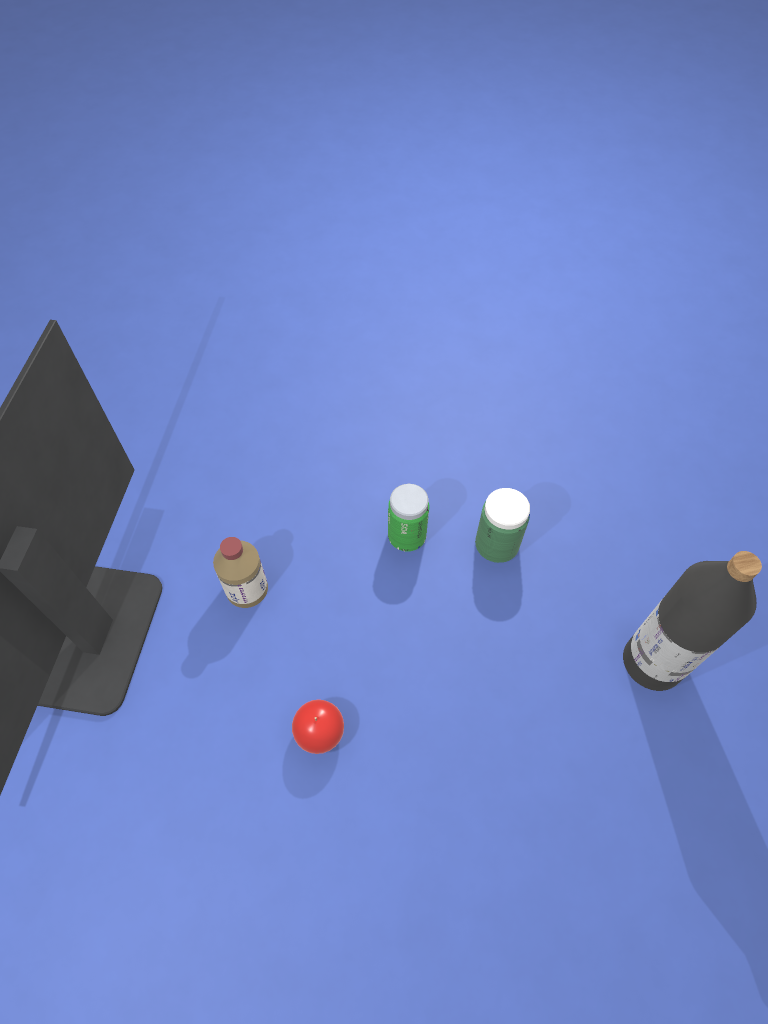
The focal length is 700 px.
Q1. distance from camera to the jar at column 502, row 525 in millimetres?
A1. around 1016 mm

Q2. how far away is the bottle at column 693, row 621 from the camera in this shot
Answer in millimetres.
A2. around 824 mm

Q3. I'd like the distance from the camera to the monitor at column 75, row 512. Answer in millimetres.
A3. around 953 mm

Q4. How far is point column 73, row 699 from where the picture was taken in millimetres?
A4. around 988 mm

